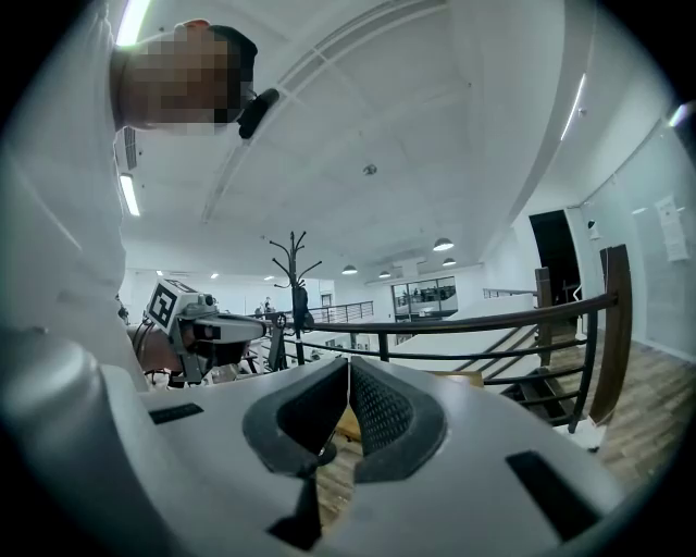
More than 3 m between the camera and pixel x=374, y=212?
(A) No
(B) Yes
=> B
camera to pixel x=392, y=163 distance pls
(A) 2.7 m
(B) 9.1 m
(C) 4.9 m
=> A
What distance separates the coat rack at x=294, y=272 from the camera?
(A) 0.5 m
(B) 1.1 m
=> B
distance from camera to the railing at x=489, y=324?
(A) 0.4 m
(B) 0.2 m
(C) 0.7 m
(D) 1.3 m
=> C
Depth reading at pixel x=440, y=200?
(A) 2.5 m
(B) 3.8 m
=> B
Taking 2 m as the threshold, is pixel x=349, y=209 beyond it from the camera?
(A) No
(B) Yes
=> B
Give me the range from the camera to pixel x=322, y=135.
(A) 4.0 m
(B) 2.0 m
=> B
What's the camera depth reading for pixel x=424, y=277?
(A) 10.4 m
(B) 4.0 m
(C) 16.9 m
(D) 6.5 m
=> D
